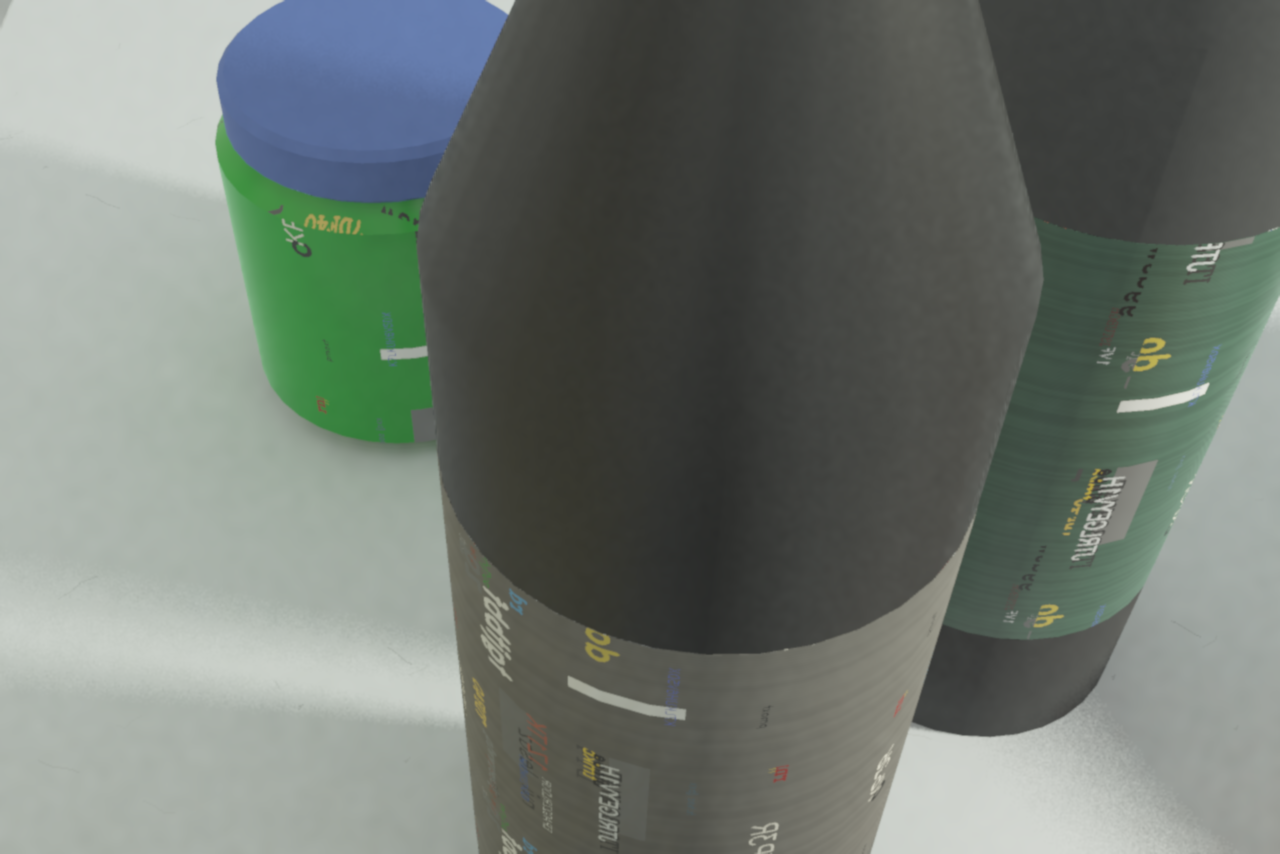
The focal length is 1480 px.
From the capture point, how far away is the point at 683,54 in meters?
0.139

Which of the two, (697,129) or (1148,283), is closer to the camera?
(697,129)

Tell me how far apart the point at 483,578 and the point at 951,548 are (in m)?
0.061

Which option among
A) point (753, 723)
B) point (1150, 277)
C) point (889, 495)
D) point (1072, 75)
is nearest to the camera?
point (889, 495)

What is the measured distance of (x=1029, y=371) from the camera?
0.263 meters

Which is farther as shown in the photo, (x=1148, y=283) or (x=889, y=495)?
(x=1148, y=283)

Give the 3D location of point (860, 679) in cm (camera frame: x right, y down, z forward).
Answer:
(2.9, 3.3, 19.5)

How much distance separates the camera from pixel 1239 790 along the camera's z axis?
34.0 centimetres

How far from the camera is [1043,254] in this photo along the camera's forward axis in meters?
0.245

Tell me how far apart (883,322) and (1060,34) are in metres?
0.090

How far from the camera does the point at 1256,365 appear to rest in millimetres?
437

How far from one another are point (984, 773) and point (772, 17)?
0.245 m

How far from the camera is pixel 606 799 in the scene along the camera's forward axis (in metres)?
0.212

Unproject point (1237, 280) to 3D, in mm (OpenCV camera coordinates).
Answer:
(100, -24, 247)

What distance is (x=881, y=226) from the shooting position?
5.81 inches

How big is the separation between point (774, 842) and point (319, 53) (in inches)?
8.98

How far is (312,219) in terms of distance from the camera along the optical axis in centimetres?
34.5

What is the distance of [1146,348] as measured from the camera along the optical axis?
0.835 feet

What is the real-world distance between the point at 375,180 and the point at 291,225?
0.084 feet

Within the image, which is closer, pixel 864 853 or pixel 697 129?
pixel 697 129

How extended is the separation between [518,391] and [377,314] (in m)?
0.210

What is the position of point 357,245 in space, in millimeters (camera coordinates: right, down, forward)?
(-66, -43, 347)

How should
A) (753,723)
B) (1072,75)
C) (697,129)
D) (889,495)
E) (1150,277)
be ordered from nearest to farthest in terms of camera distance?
(697,129)
(889,495)
(753,723)
(1072,75)
(1150,277)
